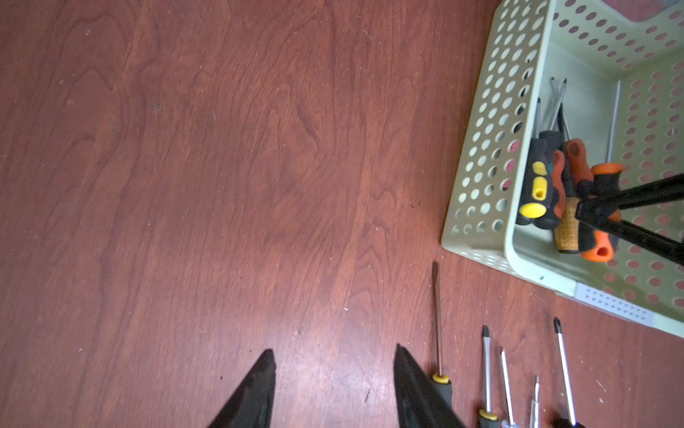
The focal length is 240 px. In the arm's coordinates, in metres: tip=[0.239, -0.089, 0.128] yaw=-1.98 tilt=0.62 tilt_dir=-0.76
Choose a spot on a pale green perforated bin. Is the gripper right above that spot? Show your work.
Pale green perforated bin: pixel (571, 39)
Going straight down, the gripper lands at: (306, 294)
Offset right in the image ≈ 0.305 m
Offset up in the image ≈ 0.264 m
Image right, in the arm's axes = (cos(yaw), sin(yaw)) = (cos(-1.98), sin(-1.98)) = (-0.398, -0.917)
Image up, in the arm's axes = (-sin(yaw), cos(yaw)) = (0.917, -0.398)
Move = offset right × image right + offset up × image up = 0.305 × (-0.398, -0.917) + 0.264 × (0.917, -0.398) = (0.121, -0.385) m
New position = tip + move = (0.239, -0.089) + (0.121, -0.385) = (0.360, -0.474) m
Distance to move = √(0.121² + (-0.385)²) = 0.404 m
Lined up (within 0.02 m)? 0.404 ≥ 0.02, so no
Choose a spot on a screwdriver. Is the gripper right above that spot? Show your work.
Screwdriver: pixel (440, 376)
Going straight down, the gripper lands at: (306, 294)
Offset right in the image ≈ 0.124 m
Offset up in the image ≈ -0.074 m
Image right, in the arm's axes = (cos(yaw), sin(yaw)) = (cos(-1.98), sin(-1.98)) = (-0.398, -0.917)
Image up, in the arm's axes = (-sin(yaw), cos(yaw)) = (0.917, -0.398)
Move = offset right × image right + offset up × image up = 0.124 × (-0.398, -0.917) + (-0.074) × (0.917, -0.398) = (-0.117, -0.084) m
New position = tip + move = (0.239, -0.089) + (-0.117, -0.084) = (0.122, -0.173) m
Distance to move = √((-0.117)² + (-0.084)²) = 0.144 m
Lined up (within 0.02 m)? 0.144 ≥ 0.02, so no
